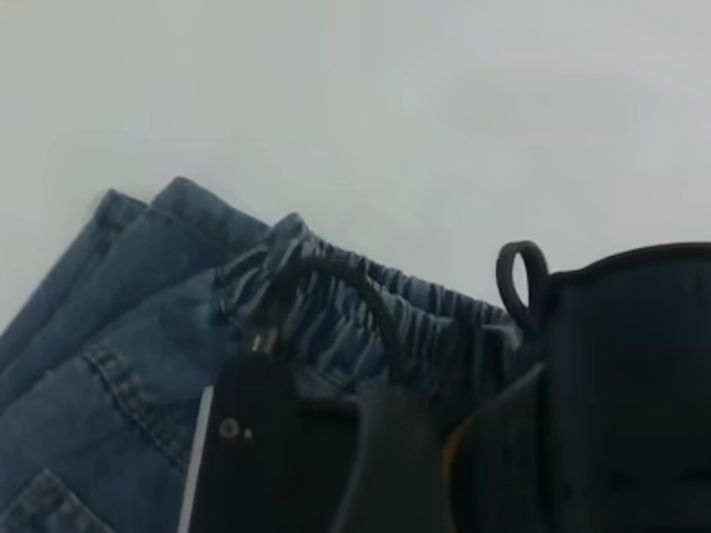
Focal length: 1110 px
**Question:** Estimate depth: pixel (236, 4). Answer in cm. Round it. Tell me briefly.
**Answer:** Along the camera's viewing axis, pixel (236, 4) is 59 cm out.

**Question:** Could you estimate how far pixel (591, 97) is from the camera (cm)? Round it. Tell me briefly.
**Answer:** From the viewpoint of this photo, pixel (591, 97) is 62 cm away.

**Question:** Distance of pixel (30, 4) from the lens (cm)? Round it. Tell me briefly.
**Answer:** The z-distance from the camera to pixel (30, 4) is 56 cm.

